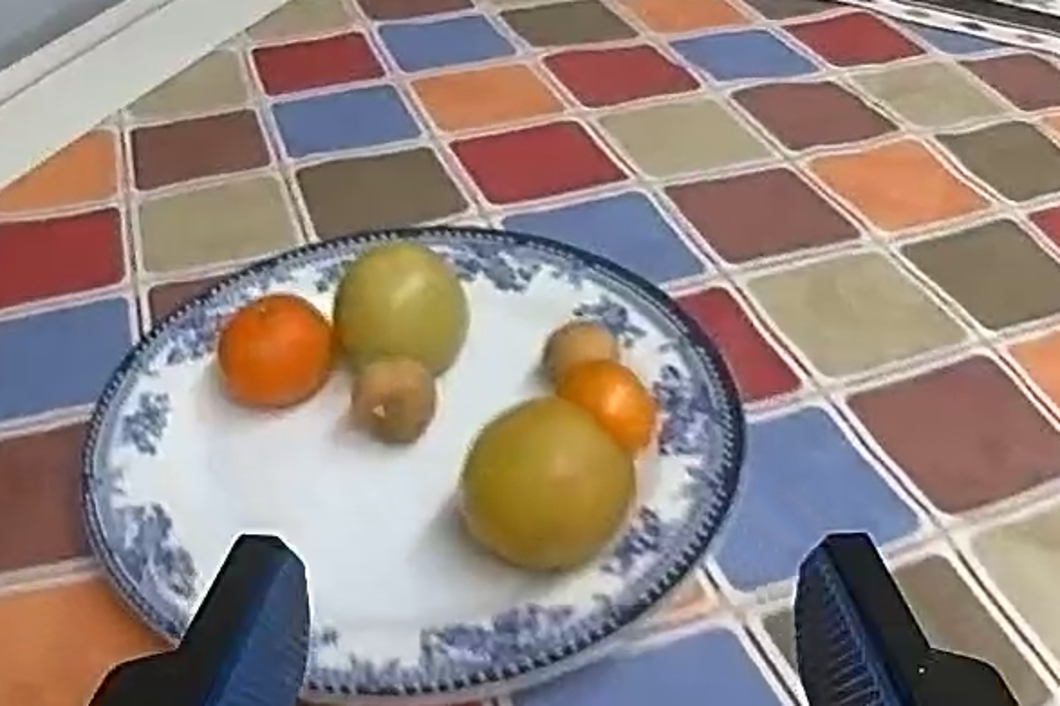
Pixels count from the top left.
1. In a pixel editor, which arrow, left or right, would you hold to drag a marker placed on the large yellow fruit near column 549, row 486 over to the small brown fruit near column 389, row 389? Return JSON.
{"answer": "left"}
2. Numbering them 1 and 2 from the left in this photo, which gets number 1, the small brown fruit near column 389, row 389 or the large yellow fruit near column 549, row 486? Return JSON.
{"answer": "the small brown fruit"}
